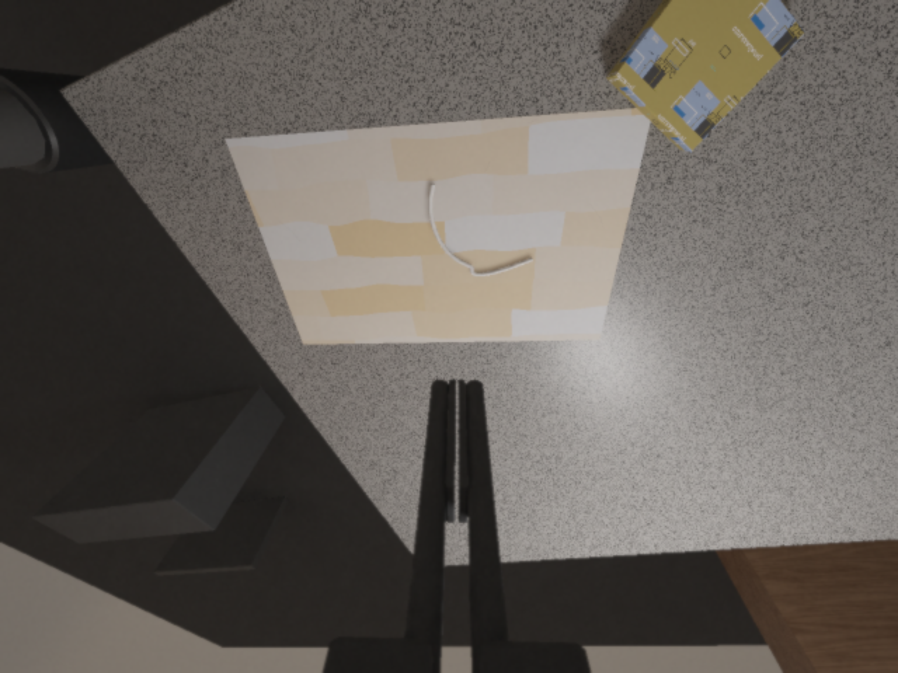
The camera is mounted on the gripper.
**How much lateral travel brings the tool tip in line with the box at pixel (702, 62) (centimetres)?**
right: 19.5

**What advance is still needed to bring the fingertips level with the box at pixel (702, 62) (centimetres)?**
26.1

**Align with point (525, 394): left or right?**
right

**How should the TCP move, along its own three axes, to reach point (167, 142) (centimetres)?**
left: 30.3, up: 7.0, forward: 30.6

